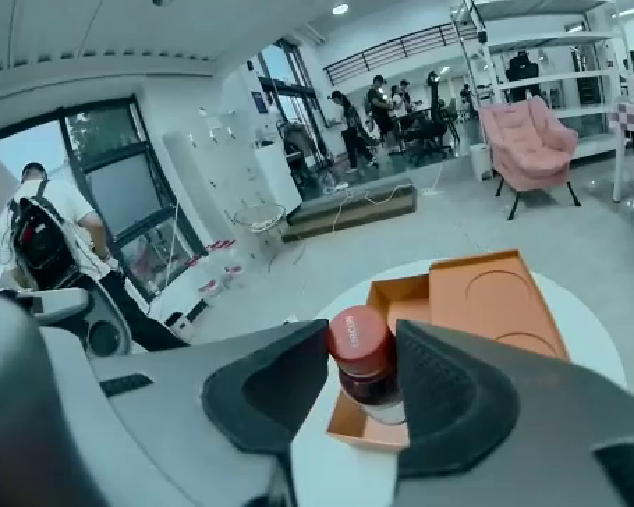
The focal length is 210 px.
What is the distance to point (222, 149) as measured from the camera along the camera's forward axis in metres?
2.389

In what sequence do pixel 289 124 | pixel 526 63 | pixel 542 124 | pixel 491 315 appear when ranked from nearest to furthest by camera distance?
pixel 491 315, pixel 542 124, pixel 526 63, pixel 289 124

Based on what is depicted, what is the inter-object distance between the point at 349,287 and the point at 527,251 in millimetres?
1324

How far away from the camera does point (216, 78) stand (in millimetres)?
2795

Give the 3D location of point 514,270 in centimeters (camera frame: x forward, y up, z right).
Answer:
(22.1, -3.7, 27.5)

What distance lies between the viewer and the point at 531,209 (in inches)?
46.99

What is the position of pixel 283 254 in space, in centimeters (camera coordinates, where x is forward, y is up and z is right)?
(279.3, -1.3, -43.6)

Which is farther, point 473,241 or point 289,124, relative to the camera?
point 289,124

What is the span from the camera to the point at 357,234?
234.5cm

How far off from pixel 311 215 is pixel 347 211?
593 millimetres

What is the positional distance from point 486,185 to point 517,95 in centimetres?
180.9

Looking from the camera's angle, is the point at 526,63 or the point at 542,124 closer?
the point at 542,124

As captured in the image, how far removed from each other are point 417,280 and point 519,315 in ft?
0.574

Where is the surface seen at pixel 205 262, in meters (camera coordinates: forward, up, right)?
(2.493, -0.134, -1.335)

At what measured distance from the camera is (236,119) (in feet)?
8.460

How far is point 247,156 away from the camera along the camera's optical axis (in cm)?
273.7

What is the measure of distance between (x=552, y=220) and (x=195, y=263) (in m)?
3.500

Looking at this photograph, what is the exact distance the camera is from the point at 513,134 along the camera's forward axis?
1153mm

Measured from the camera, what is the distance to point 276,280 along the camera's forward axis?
7.544 feet

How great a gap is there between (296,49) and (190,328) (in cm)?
828.9

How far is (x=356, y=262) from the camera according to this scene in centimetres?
190.5

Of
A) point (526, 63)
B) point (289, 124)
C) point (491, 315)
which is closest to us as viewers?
point (491, 315)

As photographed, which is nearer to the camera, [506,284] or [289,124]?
[506,284]
